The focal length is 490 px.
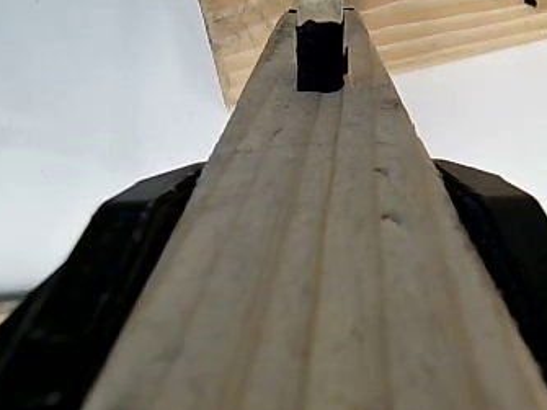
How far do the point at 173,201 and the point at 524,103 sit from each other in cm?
25.1

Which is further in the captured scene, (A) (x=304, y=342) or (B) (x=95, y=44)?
(B) (x=95, y=44)

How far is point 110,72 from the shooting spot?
0.858ft

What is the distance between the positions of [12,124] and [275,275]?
9.72 inches

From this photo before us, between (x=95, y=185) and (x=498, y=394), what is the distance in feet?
0.827

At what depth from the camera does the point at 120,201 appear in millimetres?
77

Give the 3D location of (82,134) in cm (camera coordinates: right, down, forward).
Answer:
(-10.0, -3.7, 26.7)

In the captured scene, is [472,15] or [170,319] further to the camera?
[472,15]

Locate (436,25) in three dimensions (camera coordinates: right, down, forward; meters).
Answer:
(0.084, -0.093, 0.244)

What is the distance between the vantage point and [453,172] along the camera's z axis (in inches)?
3.22

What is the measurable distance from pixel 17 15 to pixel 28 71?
0.028m

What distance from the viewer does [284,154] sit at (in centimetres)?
8.1

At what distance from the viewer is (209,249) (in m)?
0.068

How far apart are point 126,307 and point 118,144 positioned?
0.217 metres

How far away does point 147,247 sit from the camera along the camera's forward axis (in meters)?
0.070

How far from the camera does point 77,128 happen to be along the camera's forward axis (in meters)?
0.266

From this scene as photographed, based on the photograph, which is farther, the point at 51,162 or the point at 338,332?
the point at 51,162

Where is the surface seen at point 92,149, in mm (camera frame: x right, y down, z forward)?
(-95, -30, 268)

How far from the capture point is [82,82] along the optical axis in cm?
26.2

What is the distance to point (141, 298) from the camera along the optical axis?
6.5 centimetres
